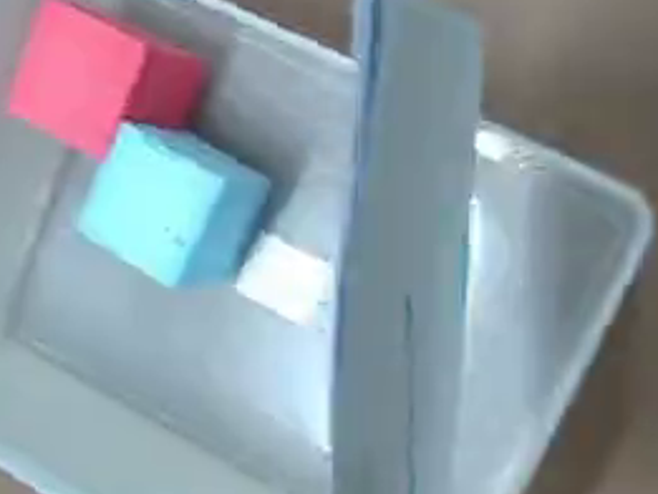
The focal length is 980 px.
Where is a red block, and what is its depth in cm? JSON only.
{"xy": [94, 71], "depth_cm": 47.0}
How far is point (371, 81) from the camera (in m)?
0.126
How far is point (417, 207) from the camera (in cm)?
16.0
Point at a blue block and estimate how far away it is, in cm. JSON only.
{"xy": [172, 202], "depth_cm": 46.7}
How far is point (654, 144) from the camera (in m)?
0.469
